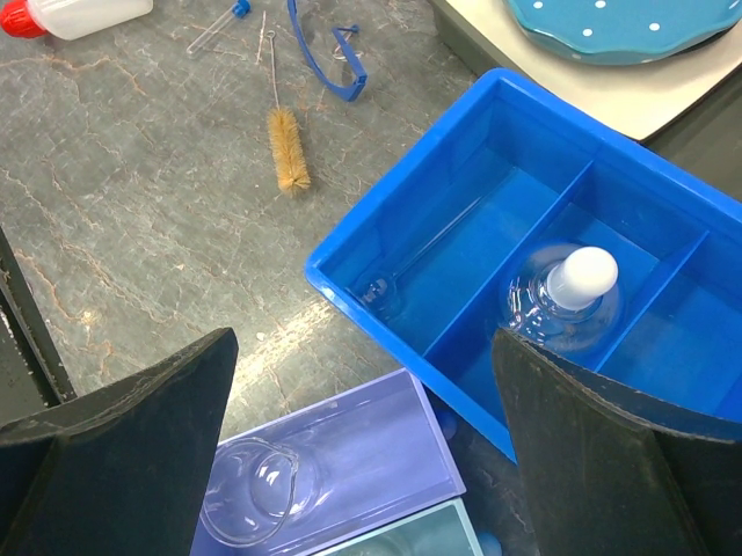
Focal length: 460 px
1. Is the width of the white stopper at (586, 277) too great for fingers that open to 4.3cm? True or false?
False.
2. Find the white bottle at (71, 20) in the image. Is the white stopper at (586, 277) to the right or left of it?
Right.
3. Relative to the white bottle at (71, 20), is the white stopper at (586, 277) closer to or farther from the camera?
Closer.
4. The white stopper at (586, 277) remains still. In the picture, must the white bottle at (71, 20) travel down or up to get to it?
Down.
